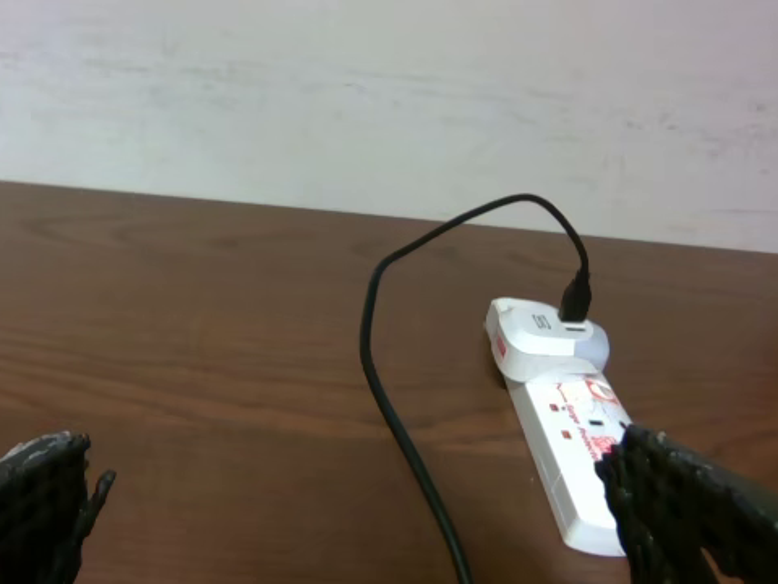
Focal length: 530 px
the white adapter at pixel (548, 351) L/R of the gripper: Right
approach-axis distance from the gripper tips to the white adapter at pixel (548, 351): 0.21 meters
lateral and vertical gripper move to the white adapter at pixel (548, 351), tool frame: Right by 0.13 meters, then down by 0.10 meters
